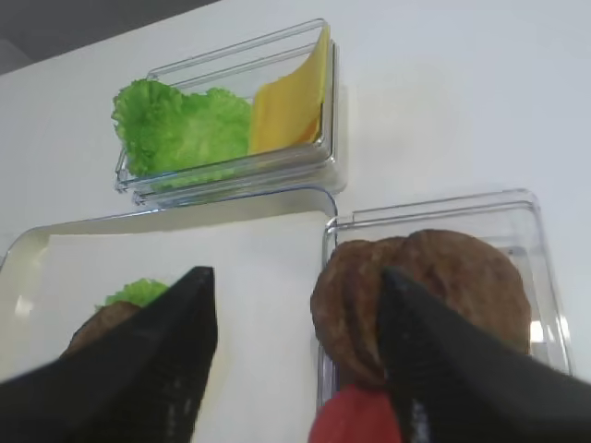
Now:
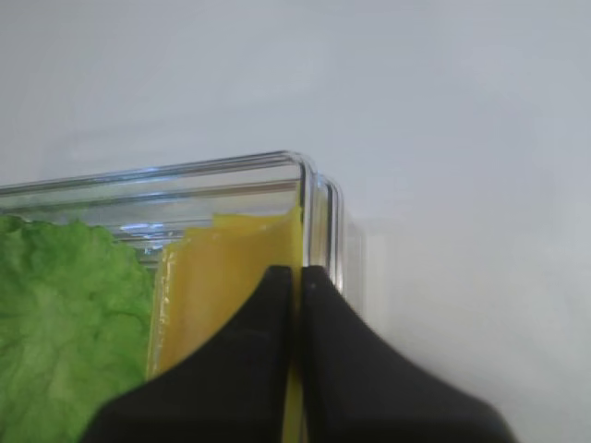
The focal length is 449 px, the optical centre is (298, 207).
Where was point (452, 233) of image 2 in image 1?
[387, 77]
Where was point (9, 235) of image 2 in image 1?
[174, 95]
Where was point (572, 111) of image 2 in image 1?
[434, 27]
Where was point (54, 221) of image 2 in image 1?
[196, 90]
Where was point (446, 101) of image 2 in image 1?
[384, 32]
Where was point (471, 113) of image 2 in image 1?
[394, 35]
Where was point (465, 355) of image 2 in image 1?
[392, 115]
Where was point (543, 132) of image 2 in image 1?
[423, 36]
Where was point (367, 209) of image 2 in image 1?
[350, 77]
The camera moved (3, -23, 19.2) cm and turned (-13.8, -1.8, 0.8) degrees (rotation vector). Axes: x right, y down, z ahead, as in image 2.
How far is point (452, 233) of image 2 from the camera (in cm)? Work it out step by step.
Same point in image 1: (387, 77)
Lens distortion: small
Without the rotation = (387, 77) rotated by (13.8, 1.8, -0.8) degrees = (410, -55)
Shift in y = -55 − 233 = -288 px
Pixels from centre = -55 − 207 = -262 px
Depth = (focal length × move down − pixels from centre × move ahead) ÷ shift = (449 × (-23) − (-262) × 19.2) ÷ (-288) = (-10327 − (-5030.4)) ÷ (-288) = -5296.6 ÷ (-288) = 18.4 cm
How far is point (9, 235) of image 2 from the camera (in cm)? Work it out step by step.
Same point in image 1: (174, 95)
Lens distortion: small
Without the rotation = (174, 95) rotated by (13.8, 1.8, -0.8) degrees = (176, -26)
Shift in y = -26 − 235 = -261 px
Pixels from centre = -26 − 207 = -233 px
Depth = (focal length × move down − pixels from centre × move ahead) ÷ shift = (449 × (-23) − (-233) × 19.2) ÷ (-261) = (-10327 − (-4473.6)) ÷ (-261) = -5853.4 ÷ (-261) = 22.4 cm
